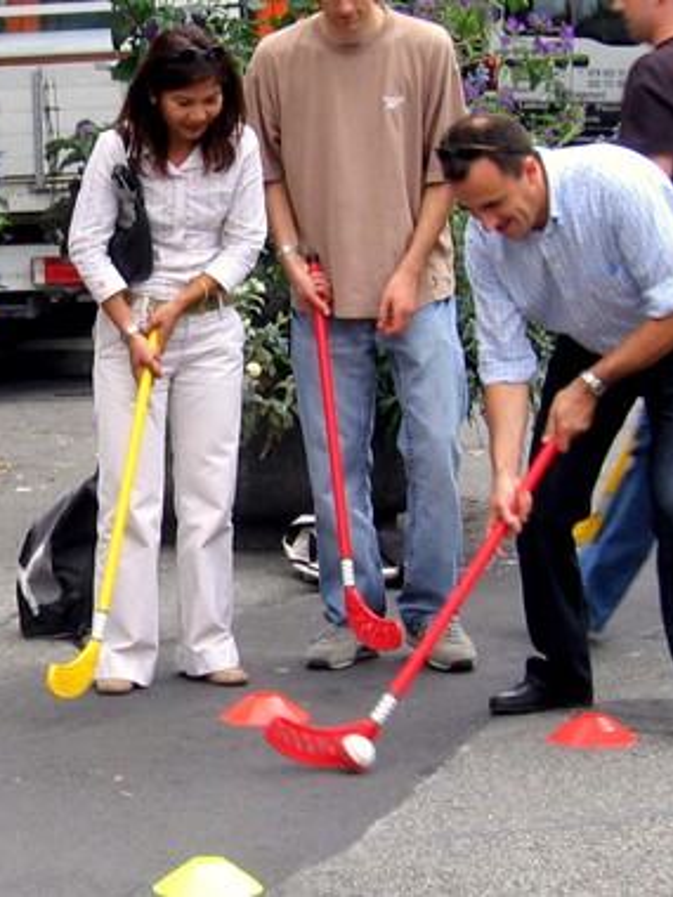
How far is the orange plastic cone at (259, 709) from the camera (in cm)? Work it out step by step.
Endpoints: (221, 717), (300, 706)
Physical span ~ 18.8 cm
Span in pixels = sqrt((300 - 221)**2 + (717 - 706)**2) = 80 px
Focal length ~ 2560 px
Distance from the camera = focal length * physical span / span in pixels = 2560 * 18.8 / 80 = 601.6 cm
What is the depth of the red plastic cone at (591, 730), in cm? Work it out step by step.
Endpoints: (545, 738), (638, 738)
Physical span ~ 20.5 cm
Span in pixels = 638 - 545 = 93 px
Distance from the camera = focal length * physical span / span in pixels = 2560 * 20.5 / 93 = 564.3 cm
